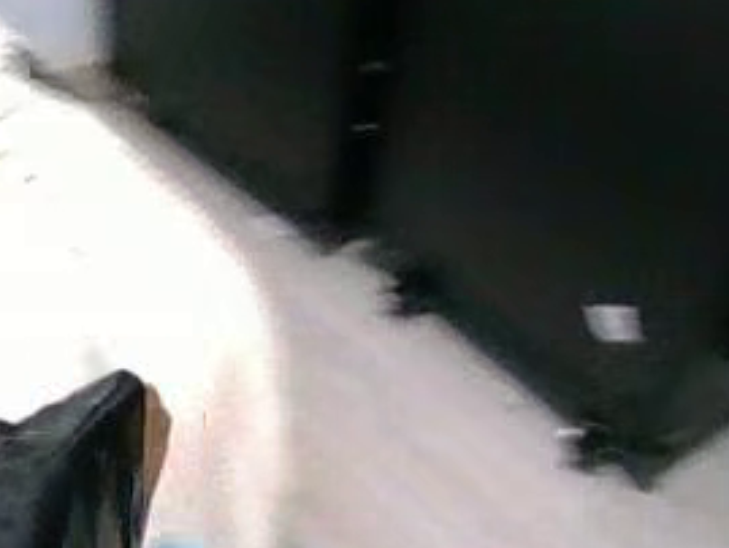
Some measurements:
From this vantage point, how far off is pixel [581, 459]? 116 centimeters
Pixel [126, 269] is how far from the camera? 60 centimeters
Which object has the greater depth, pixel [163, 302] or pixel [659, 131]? pixel [659, 131]
